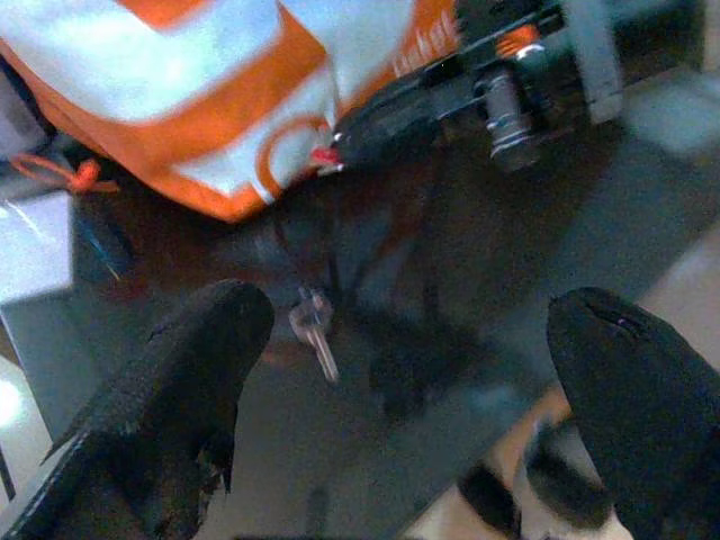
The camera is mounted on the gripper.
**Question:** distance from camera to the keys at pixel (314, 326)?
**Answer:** That's 23.2 cm.

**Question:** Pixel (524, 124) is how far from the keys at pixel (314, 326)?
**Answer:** roughly 13.4 cm

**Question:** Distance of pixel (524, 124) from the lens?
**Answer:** Roughly 17.2 cm.

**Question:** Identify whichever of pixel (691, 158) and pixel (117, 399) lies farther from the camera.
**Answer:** Pixel (691, 158) is the farther one.

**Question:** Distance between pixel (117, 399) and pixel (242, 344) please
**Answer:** Around 2.8 cm, point to point.

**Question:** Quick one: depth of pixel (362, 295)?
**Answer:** 24.2 cm, roughly.

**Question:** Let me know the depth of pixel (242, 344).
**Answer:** Close to 8.7 cm.

